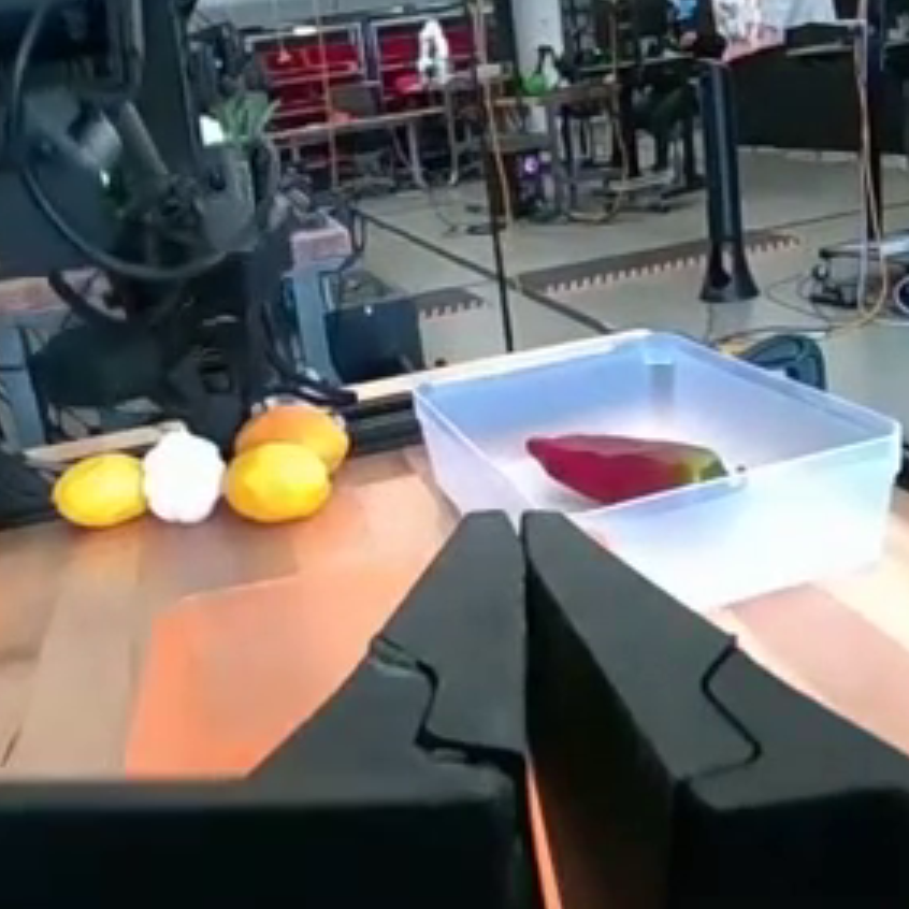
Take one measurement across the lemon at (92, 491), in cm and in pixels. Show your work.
Actual size ≈ 6.0 cm
Endpoints: (53, 491), (143, 491)
Size in the image = 143 - 53 = 90 px
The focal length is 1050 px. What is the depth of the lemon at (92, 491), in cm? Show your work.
Depth = focal length × actual size / size in the image = 1050 × 6.0 / 90 = 70.0 cm
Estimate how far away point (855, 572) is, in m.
0.512
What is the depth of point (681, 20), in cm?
491.7
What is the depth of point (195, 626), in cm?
42.8
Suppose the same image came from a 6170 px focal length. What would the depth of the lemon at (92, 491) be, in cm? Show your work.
Depth = focal length × actual size / size in the image = 6170 × 6.0 / 90 = 411.3 cm
